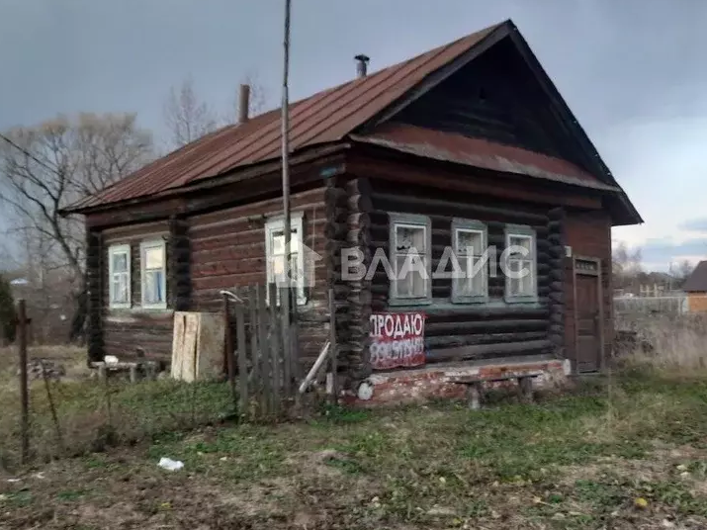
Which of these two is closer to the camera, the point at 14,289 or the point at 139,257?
the point at 139,257

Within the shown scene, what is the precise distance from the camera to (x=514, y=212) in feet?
42.3

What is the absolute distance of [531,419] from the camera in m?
9.43

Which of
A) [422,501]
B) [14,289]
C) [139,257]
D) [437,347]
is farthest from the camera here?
[14,289]

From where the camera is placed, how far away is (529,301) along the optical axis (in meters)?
13.0

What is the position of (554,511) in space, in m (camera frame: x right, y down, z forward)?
(1.52, 1.87, 5.42)

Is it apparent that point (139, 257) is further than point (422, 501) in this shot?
Yes

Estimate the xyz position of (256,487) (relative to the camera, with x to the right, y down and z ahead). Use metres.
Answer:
(-0.81, 1.87, 6.18)

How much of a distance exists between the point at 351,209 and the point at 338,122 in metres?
1.39

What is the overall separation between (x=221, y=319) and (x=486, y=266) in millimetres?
4619

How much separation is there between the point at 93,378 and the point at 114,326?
1466mm

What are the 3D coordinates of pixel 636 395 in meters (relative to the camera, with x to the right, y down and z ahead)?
(4.57, 2.10, 11.51)

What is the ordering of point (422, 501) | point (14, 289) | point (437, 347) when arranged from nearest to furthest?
point (422, 501)
point (437, 347)
point (14, 289)

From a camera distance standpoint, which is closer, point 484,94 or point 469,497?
point 469,497

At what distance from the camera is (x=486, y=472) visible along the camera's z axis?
21.6 feet

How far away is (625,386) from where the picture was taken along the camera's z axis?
12.8m

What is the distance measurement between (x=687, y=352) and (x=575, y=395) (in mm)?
5065

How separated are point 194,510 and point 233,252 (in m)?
7.56

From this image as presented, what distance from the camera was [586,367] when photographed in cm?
1489

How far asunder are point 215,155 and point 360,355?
5771 millimetres

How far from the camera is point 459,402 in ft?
35.7

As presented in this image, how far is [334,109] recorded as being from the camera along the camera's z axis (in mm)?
12155

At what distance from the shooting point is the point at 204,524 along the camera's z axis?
522 cm
